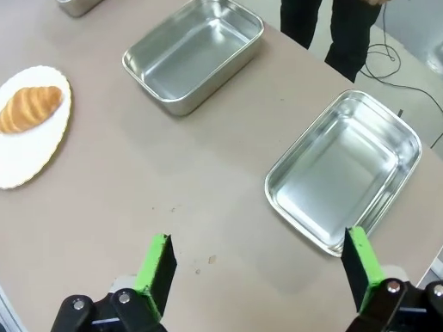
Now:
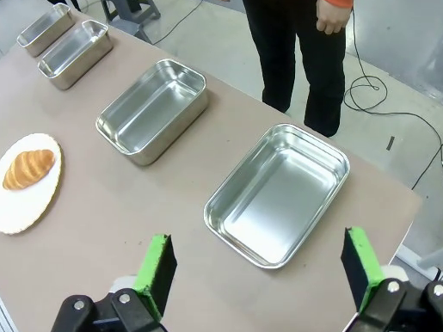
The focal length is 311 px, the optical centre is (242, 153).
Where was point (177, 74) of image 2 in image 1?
[222, 11]
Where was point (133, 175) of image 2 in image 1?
[164, 126]
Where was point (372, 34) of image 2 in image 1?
[392, 4]
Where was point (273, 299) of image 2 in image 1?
[325, 286]
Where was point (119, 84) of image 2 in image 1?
[146, 16]
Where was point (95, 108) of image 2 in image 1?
[116, 41]
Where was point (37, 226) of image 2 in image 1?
[38, 180]
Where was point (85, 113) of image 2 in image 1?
[102, 45]
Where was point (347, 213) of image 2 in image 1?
[405, 198]
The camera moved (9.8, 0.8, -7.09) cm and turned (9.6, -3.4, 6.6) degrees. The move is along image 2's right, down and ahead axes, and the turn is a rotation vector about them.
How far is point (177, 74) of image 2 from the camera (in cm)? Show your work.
Same point in image 1: (222, 11)
Lens distortion: too large to triangulate
Depth by eye ≈ 55.4 cm
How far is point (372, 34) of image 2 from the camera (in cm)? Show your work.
Same point in image 1: (392, 4)
Lens distortion: too large to triangulate
Depth by eye ≈ 184.9 cm
